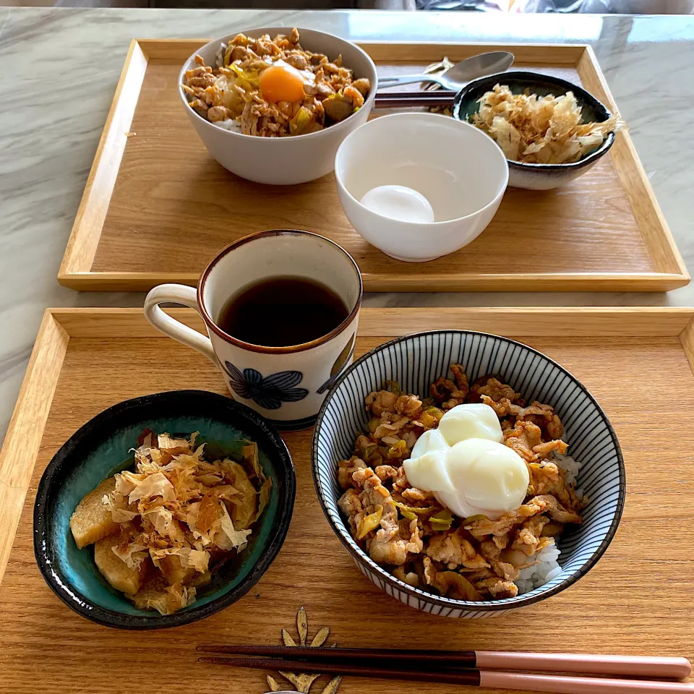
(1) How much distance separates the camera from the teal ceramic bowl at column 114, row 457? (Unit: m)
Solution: roughly 0.490 m
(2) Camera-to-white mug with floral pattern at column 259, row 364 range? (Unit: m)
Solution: roughly 0.477 m
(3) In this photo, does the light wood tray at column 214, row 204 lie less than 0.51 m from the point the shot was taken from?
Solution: nope
